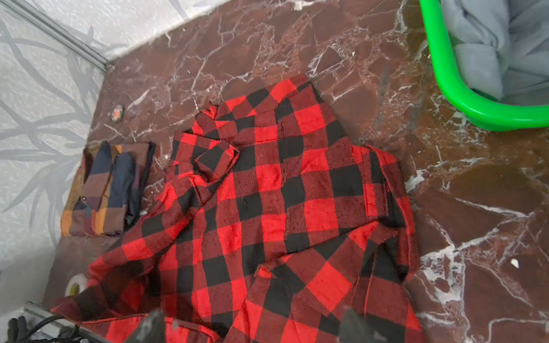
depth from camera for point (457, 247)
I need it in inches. 11.6 in
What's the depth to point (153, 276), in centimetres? 45.6 cm
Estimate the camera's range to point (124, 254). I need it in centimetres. 39.6 cm
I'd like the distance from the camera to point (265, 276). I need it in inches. 13.7 in
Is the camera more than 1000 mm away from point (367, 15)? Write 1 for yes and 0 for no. 0
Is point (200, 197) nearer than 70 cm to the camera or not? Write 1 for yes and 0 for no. 1
